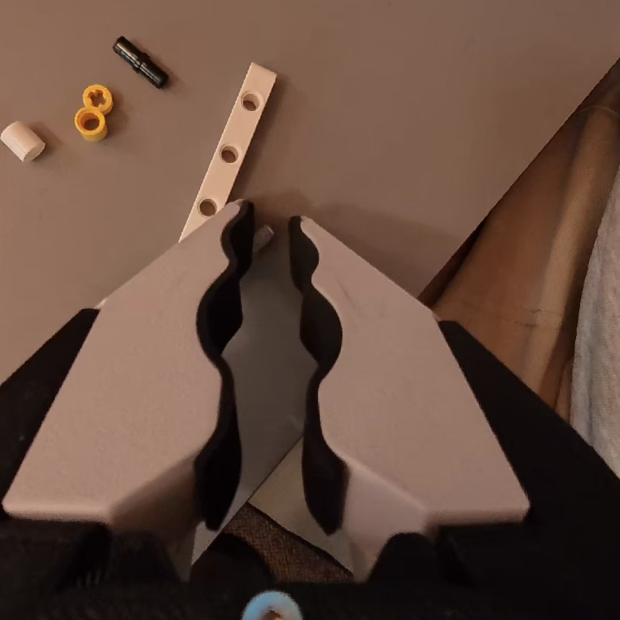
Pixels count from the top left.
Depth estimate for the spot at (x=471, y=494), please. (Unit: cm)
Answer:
Depth: 7.0 cm.
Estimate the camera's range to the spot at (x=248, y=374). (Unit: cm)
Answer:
The spot at (x=248, y=374) sits about 15.5 cm away.
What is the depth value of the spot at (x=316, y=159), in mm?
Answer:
Its depth is about 156 mm.
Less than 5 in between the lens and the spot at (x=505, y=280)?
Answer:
no
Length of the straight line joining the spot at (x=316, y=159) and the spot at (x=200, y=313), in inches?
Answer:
The distance is about 3.1 in.
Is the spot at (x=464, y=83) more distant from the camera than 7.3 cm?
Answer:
yes
